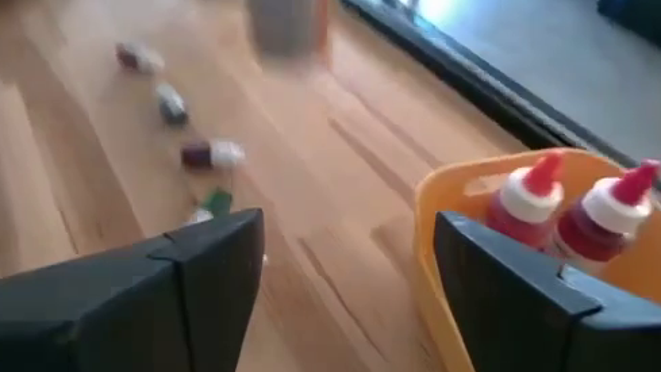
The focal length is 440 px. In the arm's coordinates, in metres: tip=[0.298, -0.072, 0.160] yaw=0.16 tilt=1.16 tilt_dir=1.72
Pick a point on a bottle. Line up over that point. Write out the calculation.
Bottle: at (526, 200)
Where the gripper would land: below the image
Offset right in the image ≈ 0.103 m
Offset up in the image ≈ 0.080 m
Image right, in the arm's axes = (cos(yaw), sin(yaw)) = (cos(0.16), sin(0.16)) = (0.987, 0.159)
Image up, in the arm's axes = (-sin(yaw), cos(yaw)) = (-0.159, 0.987)
Move = offset right × image right + offset up × image up = 0.103 × (0.987, 0.159) + 0.080 × (-0.159, 0.987) = (0.089, 0.095) m
Goal = tip + move = (0.298, -0.072) + (0.089, 0.095) = (0.387, 0.023) m
Length of the move = √(0.089² + 0.095²) = 0.130 m
Lined up already (within 0.02 m)? 0.130 ≥ 0.02, so no
